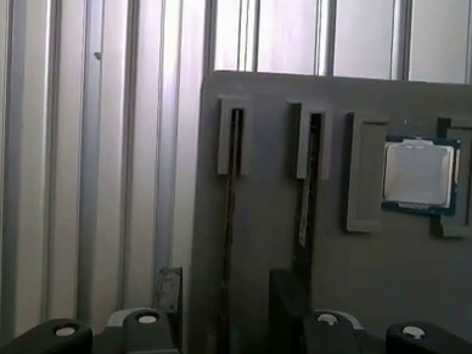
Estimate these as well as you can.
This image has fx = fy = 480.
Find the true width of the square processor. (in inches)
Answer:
Around 1.3 inches.
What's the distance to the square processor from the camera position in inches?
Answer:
Around 9.1 inches.
